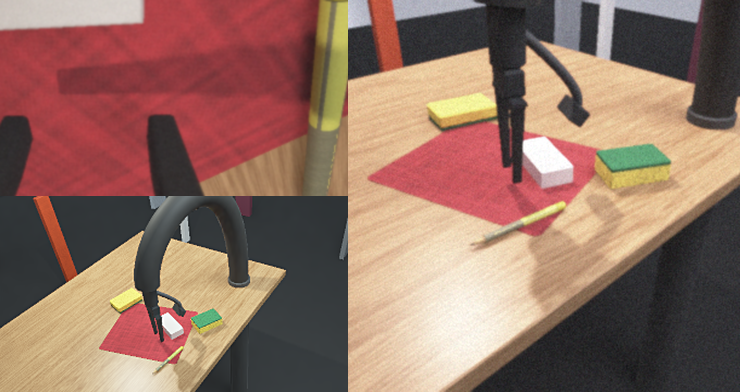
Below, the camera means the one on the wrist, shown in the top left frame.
[request] For the spot at pixel (46, 151) and the pen @ (332, 60), which is farther from the camera? Tell me briefly.
[reply] the spot at pixel (46, 151)
[request] How far back from the spot at pixel (22, 60) is the spot at pixel (214, 107) along the optical axis? Round it. Tell me briefly.
[reply] 0.03 m behind.
[request] Distance from camera to the spot at pixel (255, 42): does it exceed 0.08 m? (yes/no)
[reply] Yes.
[request] Estimate depth: the spot at pixel (301, 23). Round it. Tell me briefly.
[reply] The depth is 0.12 m.
[request] How far off is the spot at pixel (347, 13) from whoever took this picture? Round it. Tell me briefly.
[reply] That's 0.11 m.
